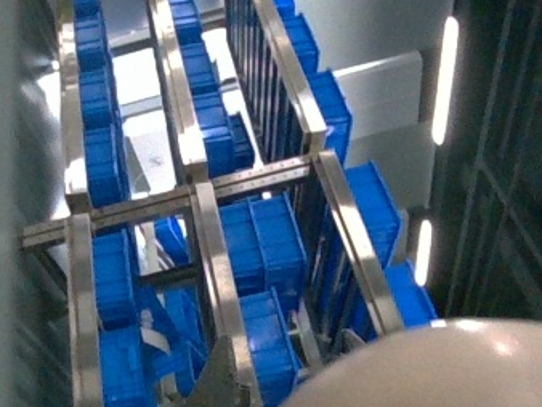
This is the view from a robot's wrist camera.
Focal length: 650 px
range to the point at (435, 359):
83 millimetres
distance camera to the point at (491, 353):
82 millimetres
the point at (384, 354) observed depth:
87 millimetres
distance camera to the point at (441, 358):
83 millimetres
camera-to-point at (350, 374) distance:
86 millimetres
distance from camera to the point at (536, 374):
79 millimetres
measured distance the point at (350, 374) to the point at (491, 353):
18 millimetres
